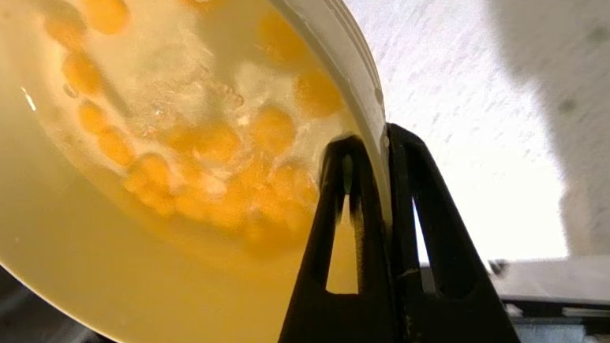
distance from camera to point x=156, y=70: 16 centimetres
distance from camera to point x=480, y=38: 26 centimetres
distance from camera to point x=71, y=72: 16 centimetres
